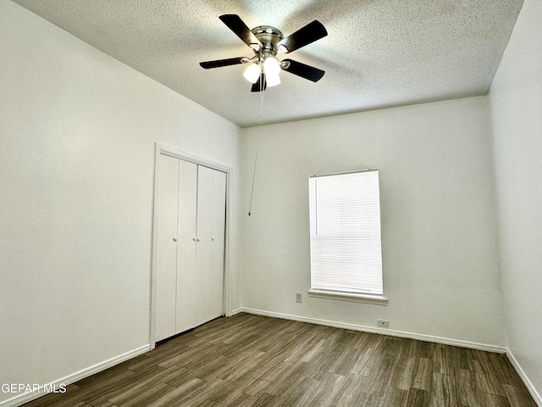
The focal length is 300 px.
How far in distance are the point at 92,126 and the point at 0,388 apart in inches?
76.1

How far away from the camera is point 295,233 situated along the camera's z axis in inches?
164

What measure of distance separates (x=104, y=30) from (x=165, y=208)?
5.49 feet

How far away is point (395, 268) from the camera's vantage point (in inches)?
140

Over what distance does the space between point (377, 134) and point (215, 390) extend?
3218 mm

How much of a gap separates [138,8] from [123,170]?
132cm

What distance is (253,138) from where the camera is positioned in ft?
15.0

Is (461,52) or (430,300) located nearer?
(461,52)

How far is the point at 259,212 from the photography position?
4422mm

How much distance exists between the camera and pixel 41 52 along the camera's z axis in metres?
2.23

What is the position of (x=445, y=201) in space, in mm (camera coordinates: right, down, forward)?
(1930, -23, 3383)

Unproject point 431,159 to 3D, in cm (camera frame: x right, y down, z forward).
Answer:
(183, -50, 347)

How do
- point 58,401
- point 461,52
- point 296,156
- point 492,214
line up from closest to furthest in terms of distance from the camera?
point 58,401 < point 461,52 < point 492,214 < point 296,156

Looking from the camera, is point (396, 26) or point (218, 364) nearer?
point (396, 26)

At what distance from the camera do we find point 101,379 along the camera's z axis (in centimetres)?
240

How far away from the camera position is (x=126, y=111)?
2.86 m

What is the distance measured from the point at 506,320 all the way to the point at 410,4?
2.95 meters

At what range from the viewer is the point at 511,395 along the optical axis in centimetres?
223

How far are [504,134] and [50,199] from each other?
376cm

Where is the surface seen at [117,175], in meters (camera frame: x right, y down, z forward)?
(-1.38, -0.25, 2.74)

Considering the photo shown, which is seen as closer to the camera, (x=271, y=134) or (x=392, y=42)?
(x=392, y=42)

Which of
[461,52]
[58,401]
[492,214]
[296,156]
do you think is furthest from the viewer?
[296,156]

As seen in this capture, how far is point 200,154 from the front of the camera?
3.76m
